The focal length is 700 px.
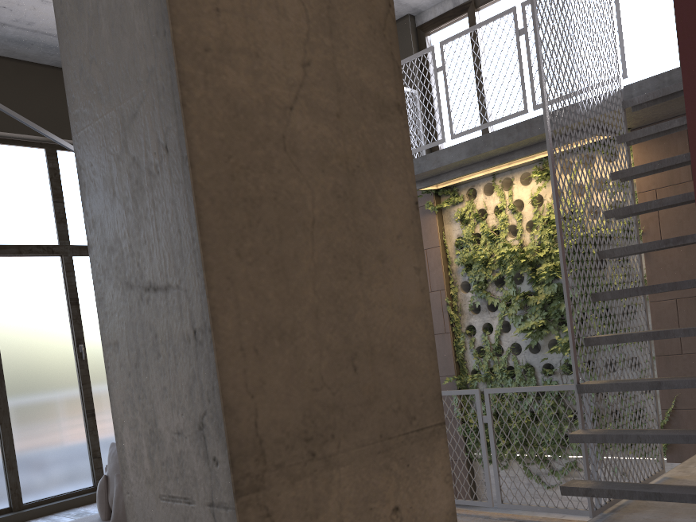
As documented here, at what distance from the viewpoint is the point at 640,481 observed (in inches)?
199

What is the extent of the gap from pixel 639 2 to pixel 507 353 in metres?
3.58

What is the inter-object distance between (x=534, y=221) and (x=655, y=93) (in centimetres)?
217

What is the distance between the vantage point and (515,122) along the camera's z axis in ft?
25.2

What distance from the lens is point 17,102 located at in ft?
26.9

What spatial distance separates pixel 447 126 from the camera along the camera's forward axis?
830 centimetres

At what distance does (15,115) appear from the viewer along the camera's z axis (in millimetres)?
4877

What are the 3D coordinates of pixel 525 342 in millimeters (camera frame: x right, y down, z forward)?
(1928, 884, 7531)

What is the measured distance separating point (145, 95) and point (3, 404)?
752cm

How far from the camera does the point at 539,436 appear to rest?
7.37 metres

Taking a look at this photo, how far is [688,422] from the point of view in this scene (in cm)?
618

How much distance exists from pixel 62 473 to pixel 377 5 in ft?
25.8

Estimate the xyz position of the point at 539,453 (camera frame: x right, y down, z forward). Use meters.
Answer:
(2.03, 2.02, 7.15)

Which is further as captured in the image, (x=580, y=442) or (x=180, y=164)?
(x=580, y=442)

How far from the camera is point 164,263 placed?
1.08 metres

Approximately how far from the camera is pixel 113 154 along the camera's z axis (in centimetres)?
117

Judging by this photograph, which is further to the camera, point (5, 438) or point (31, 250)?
point (31, 250)

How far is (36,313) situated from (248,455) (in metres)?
7.84

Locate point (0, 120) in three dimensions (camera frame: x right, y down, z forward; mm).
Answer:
(-3831, -1520, 8019)

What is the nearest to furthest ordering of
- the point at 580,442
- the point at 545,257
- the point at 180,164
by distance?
the point at 180,164 < the point at 580,442 < the point at 545,257

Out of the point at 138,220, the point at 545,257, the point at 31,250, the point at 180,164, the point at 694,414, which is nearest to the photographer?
the point at 180,164

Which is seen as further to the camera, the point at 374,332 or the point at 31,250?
the point at 31,250

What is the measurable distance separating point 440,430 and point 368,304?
31cm
